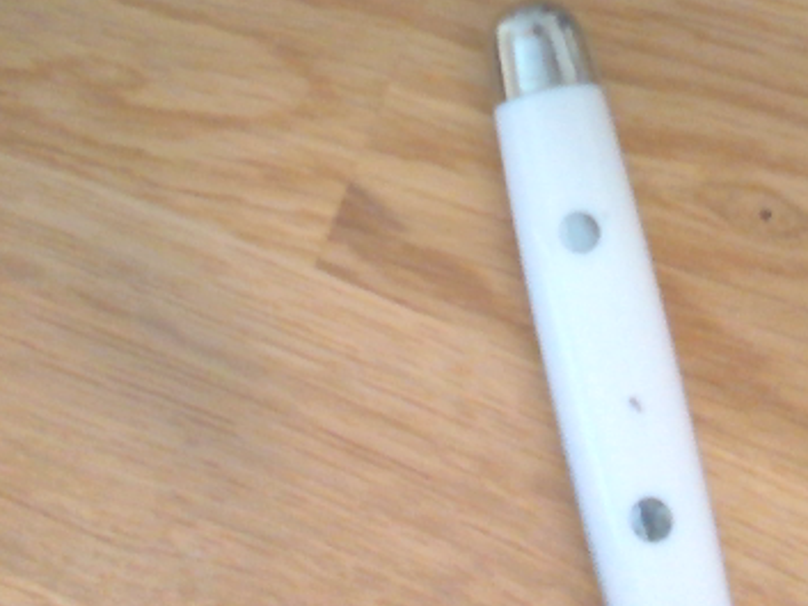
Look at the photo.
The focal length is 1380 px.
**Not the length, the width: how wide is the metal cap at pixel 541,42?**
Best guess: 1.2 centimeters.

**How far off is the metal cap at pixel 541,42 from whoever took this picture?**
That's 18.9 centimeters.

